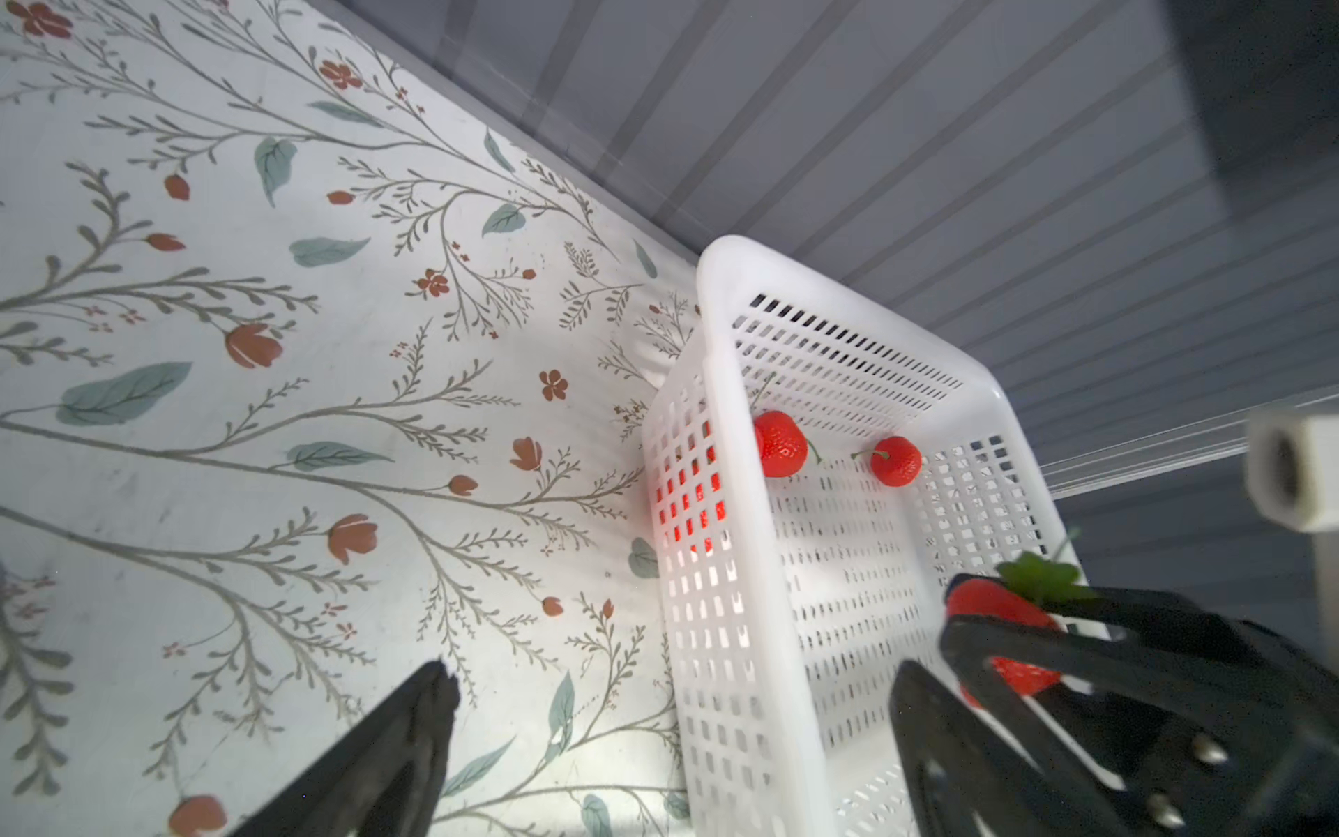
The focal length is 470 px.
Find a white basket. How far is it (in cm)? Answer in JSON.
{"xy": [811, 565], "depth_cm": 31.6}
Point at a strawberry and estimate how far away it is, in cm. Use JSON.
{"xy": [895, 457], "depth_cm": 38.6}
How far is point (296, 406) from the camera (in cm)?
17.0
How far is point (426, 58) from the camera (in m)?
0.292
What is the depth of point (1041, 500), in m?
0.356
